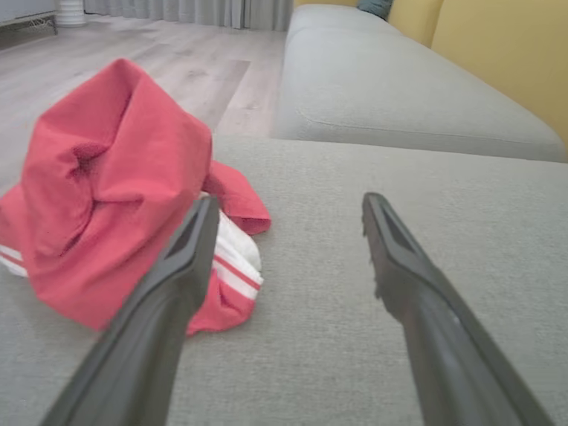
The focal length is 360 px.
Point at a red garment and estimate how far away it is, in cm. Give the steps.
Position in the image: (118, 172)
Edges: (23, 267), (209, 131)
Apparent size = √((209 - 23)² + (267 - 131)²) = 230 px
Actual size ≈ 15.0 cm
Distance = focal length · actual size / apparent size = 360 · 15.0 / 230 = 23.5 cm
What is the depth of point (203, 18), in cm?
362.2
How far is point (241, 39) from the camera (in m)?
3.138
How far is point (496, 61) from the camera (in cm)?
105.9
